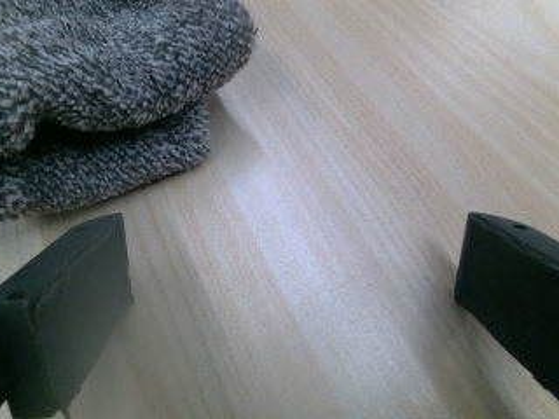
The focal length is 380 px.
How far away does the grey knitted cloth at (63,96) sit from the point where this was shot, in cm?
8.7 cm.
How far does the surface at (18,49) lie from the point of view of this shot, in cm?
8.5 cm.
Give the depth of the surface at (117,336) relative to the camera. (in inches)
3.7 in.
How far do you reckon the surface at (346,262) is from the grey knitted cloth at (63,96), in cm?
8.3 cm.
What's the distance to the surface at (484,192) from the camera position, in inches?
4.6 in.
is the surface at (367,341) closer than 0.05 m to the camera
Nope.
